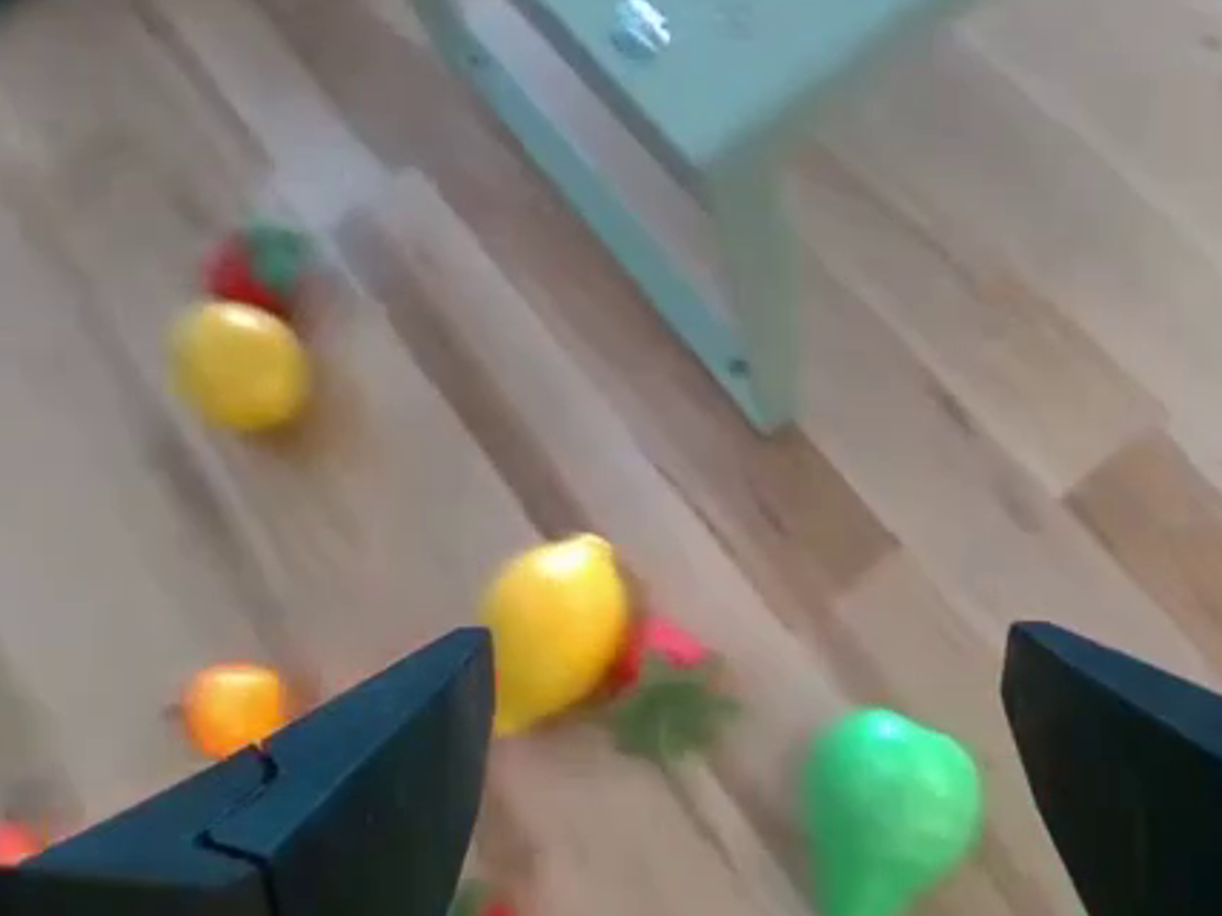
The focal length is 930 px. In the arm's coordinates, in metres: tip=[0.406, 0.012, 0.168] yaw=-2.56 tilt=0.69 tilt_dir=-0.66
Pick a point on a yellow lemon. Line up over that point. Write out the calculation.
Yellow lemon: at (553, 619)
Going straight down, the gripper lands at: (863, 721)
Offset right in the image ≈ -0.082 m
Offset up in the image ≈ 0.028 m
Image right, in the arm's axes = (cos(yaw), sin(yaw)) = (cos(-2.56), sin(-2.56)) = (-0.836, -0.549)
Image up, in the arm's axes = (-sin(yaw), cos(yaw)) = (0.549, -0.836)
Move = offset right × image right + offset up × image up = -0.082 × (-0.836, -0.549) + 0.028 × (0.549, -0.836) = (0.084, 0.022) m
Goal = tip + move = (0.406, 0.012) + (0.084, 0.022) = (0.490, 0.034) m
Length of the move = √(0.084² + 0.022²) = 0.087 m
Lined up to begin with (within 0.02 m)? 0.087 ≥ 0.02, so no
